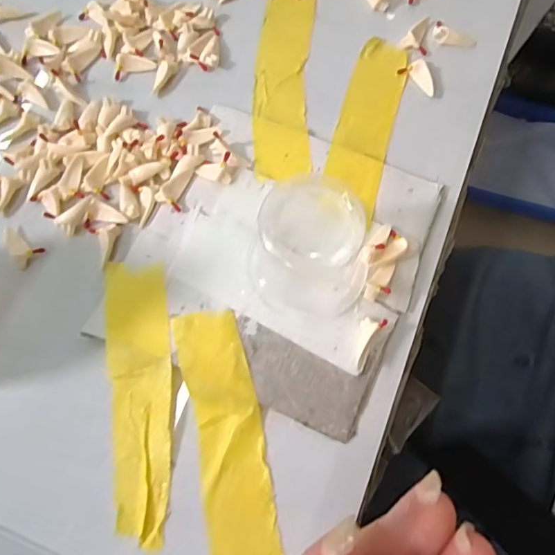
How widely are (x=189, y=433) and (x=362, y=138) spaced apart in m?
0.12

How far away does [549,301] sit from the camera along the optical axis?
317mm

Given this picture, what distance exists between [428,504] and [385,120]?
0.430ft

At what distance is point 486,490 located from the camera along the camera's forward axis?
26.5 centimetres

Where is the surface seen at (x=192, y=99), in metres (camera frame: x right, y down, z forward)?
(-0.033, -0.068, 0.178)

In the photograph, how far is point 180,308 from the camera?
0.15 m

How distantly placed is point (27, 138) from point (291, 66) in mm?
103

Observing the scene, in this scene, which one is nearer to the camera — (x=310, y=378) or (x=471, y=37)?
(x=310, y=378)

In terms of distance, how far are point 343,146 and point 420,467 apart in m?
0.23

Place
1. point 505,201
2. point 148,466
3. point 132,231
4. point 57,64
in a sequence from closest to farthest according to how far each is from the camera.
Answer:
point 148,466 < point 132,231 < point 57,64 < point 505,201

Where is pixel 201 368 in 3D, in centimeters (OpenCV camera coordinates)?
(-2.3, 2.8, 14.5)

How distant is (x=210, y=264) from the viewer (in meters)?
0.15

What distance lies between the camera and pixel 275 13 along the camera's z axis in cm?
18.8

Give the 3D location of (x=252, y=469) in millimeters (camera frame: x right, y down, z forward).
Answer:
(-7, 57, 140)

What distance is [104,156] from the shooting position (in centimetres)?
16.8

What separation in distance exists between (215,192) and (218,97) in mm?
42

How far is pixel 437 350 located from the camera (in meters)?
0.33

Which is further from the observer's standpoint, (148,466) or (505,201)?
(505,201)

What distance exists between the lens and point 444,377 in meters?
0.33

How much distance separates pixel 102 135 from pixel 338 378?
119mm

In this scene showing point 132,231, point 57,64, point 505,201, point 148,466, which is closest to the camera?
point 148,466

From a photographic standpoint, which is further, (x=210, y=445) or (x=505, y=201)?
(x=505, y=201)

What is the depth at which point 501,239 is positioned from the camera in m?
0.96
